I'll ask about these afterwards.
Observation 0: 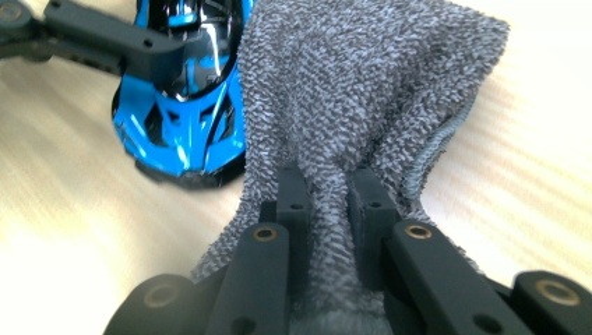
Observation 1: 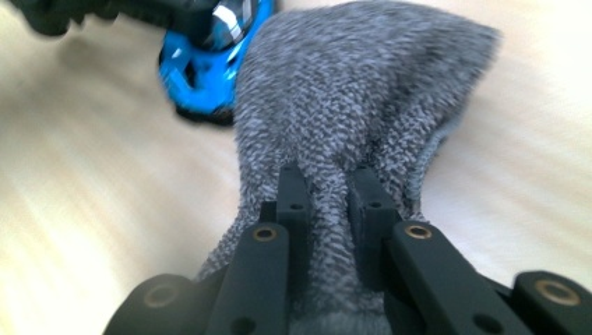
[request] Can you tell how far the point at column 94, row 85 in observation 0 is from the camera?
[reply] Roughly 16.3 centimeters
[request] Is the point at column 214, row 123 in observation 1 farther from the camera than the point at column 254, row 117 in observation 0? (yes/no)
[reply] Yes
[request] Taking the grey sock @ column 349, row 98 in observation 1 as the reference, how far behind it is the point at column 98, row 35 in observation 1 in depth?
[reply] Roughly 13.1 centimeters
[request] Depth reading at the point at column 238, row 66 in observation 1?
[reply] Roughly 15.1 centimeters
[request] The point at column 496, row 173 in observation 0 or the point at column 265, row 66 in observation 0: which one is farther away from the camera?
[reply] The point at column 496, row 173 in observation 0
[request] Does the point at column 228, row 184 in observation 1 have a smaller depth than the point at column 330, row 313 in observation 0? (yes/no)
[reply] No
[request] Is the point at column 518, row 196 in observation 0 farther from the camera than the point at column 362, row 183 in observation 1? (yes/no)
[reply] Yes
